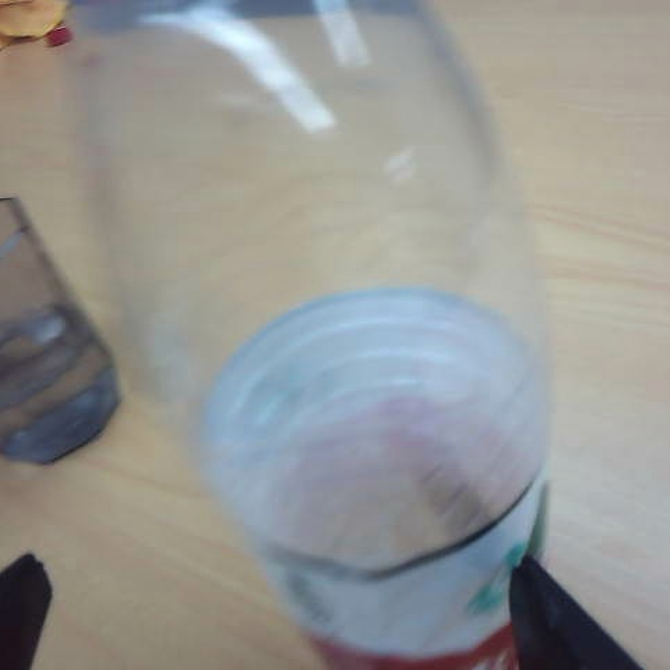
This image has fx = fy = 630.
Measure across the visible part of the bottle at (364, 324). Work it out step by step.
Physical size ≈ 20.5 cm
Edge pixels: (144, 361), (537, 296)
Size in pixels = √((537 − 144)² + (361 − 296)²) = 398 px
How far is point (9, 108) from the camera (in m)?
0.689
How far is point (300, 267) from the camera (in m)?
0.370
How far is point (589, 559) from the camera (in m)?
0.216
